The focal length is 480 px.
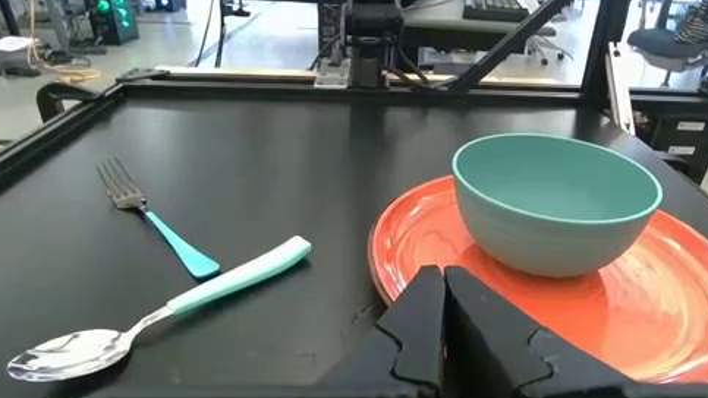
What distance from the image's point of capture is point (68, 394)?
27.8 cm

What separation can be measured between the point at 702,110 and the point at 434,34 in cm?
52.7

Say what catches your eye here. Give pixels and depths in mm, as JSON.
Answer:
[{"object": "cutlery", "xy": [166, 312], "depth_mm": 319}]

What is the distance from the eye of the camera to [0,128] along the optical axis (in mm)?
2838

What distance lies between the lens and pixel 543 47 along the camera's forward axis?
3.51 meters

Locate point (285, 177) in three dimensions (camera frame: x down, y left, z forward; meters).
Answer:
(-0.022, 0.070, 0.505)

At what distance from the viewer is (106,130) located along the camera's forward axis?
62.0 cm

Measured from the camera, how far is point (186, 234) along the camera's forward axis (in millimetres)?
415

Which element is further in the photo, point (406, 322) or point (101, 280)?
point (101, 280)

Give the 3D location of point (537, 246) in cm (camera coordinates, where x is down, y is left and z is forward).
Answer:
(3.0, -11.5, 28.8)

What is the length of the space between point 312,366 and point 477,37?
0.86m

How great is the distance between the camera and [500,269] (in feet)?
1.15

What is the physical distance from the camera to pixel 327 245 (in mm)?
398

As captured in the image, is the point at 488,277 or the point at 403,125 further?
the point at 403,125

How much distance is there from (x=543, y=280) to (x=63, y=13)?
462.6cm

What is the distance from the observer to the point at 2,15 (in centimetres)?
399.5

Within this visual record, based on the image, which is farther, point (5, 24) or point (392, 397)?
point (5, 24)

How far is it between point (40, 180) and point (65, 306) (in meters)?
0.22
